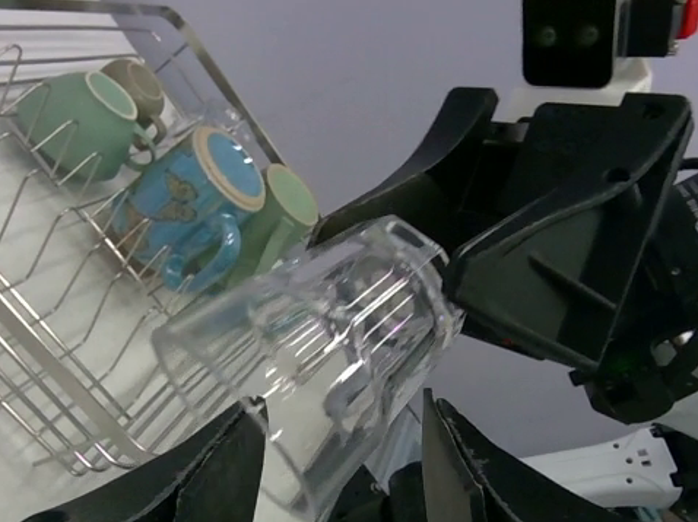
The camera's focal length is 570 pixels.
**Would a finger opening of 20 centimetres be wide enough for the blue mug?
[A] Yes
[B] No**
[A] Yes

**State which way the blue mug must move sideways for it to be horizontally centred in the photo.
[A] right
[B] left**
[A] right

